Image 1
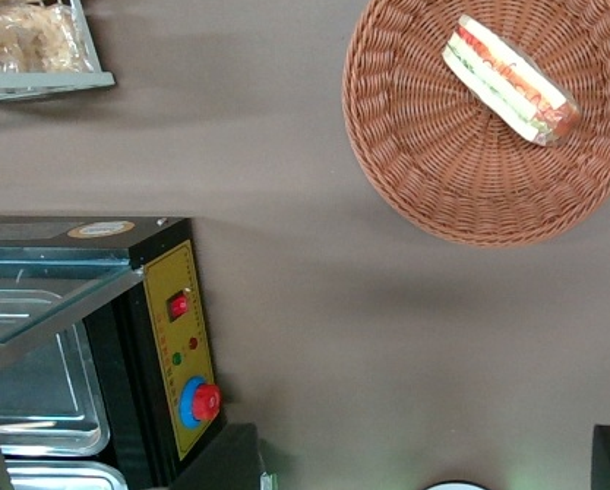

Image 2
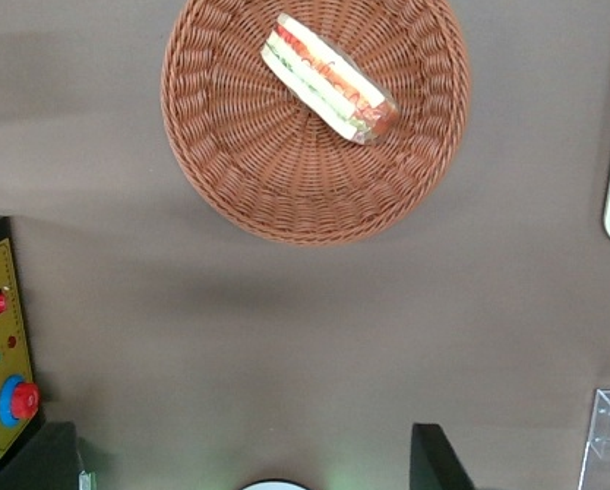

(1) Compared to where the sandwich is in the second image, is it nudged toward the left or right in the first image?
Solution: right
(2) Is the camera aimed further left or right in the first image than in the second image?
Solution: left
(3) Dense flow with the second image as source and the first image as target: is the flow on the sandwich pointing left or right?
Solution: right
